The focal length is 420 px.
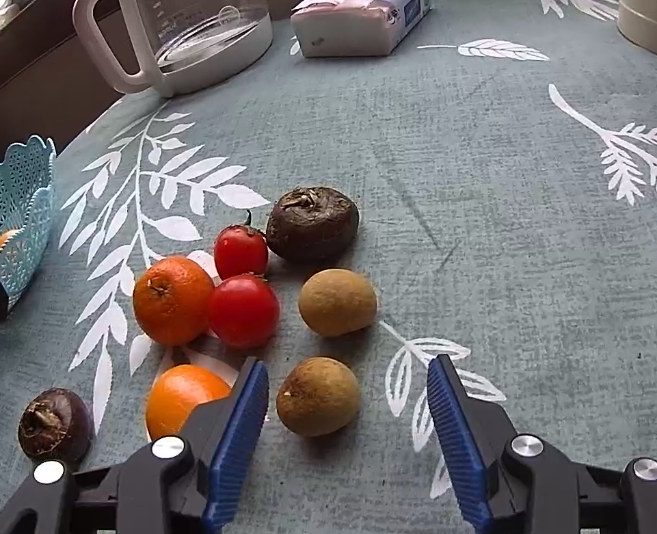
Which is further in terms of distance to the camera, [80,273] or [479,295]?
[80,273]

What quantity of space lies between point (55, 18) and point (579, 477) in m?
0.894

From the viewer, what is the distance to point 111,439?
0.529ft

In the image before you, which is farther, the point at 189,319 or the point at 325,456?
the point at 189,319

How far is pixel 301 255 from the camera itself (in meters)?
0.188

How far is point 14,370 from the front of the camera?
208 mm

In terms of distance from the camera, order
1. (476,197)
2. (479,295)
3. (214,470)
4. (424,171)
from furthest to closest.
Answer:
(424,171) > (476,197) > (479,295) > (214,470)

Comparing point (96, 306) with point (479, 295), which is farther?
point (96, 306)

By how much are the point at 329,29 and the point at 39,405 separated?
1.138 feet

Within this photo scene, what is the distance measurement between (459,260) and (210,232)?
0.137 metres

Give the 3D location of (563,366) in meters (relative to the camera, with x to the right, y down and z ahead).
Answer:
(0.082, 0.035, 0.128)

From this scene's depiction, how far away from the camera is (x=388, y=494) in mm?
121

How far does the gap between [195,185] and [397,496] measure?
22.3 centimetres

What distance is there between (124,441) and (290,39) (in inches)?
16.35

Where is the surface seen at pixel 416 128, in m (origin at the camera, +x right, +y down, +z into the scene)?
(0.052, -0.082, 0.237)

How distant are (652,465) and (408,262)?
131mm

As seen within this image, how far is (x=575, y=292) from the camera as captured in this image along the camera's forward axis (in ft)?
0.472

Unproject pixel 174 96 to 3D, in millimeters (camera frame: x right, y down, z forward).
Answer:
(-170, -185, 413)

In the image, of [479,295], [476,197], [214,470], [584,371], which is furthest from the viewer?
[476,197]

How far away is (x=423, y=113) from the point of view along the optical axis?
0.798 feet

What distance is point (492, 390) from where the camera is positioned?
133mm

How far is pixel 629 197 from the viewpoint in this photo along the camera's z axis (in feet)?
0.528

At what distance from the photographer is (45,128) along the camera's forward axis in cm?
74.3
